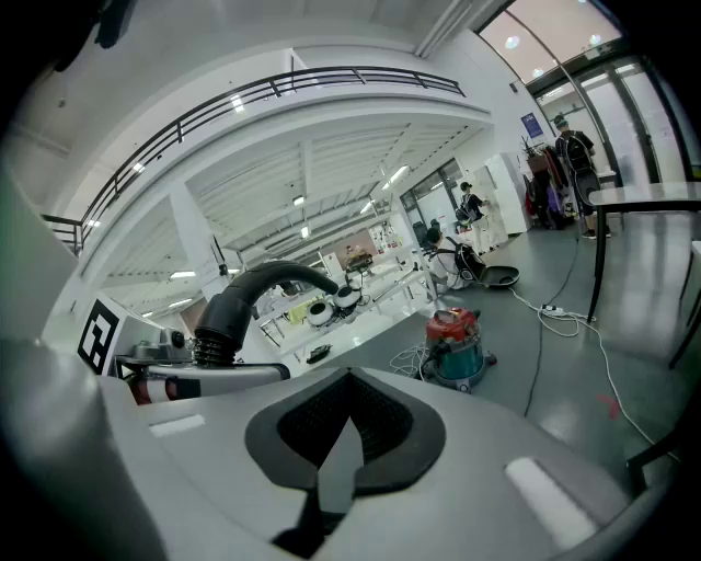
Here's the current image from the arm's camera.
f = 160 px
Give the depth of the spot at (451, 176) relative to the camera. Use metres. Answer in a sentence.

The range from the camera to the spot at (451, 176) is 4.005 m.

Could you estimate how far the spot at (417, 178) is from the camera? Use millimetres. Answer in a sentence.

Looking through the camera, the spot at (417, 178) is about 4921 mm away.

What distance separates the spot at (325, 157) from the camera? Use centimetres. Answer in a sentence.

From where the picture was taken, the spot at (325, 157) is about 240.6 cm away.

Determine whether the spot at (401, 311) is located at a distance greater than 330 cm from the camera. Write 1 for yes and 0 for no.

0

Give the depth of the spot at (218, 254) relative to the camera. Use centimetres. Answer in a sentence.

From the lens, the spot at (218, 254) is about 133.5 cm away.

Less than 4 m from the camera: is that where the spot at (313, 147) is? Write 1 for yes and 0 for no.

1

